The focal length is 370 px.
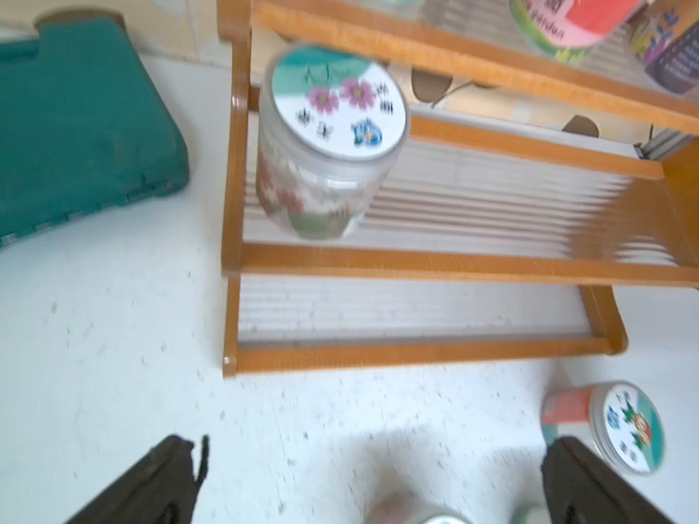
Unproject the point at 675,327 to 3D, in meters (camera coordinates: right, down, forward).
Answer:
(0.511, 0.096, 0.545)

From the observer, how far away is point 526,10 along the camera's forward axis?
0.175 metres

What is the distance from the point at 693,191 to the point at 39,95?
669 mm

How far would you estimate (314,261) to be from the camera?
0.248 meters

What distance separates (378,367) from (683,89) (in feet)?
1.042

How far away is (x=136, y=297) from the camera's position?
1.186 ft

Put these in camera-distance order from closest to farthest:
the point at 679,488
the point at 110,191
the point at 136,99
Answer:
the point at 110,191
the point at 136,99
the point at 679,488

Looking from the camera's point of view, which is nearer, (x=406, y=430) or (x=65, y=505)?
(x=65, y=505)

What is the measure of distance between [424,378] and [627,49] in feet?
1.071

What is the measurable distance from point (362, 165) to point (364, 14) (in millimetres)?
65

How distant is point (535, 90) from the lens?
170mm

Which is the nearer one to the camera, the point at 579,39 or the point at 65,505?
the point at 579,39

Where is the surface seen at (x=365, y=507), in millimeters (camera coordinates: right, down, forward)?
(17, 213, 349)

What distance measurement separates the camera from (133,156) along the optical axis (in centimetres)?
35.2

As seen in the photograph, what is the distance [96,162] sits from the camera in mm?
341

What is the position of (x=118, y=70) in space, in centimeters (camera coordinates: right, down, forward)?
(-23.2, -18.2, 38.1)

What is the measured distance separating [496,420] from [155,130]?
0.461 metres

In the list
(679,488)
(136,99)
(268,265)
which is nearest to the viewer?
(268,265)

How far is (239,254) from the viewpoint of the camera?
228 millimetres

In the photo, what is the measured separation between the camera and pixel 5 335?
1.068 feet

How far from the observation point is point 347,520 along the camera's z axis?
342mm

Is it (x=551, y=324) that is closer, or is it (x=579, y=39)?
(x=579, y=39)

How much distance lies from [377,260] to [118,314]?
251mm
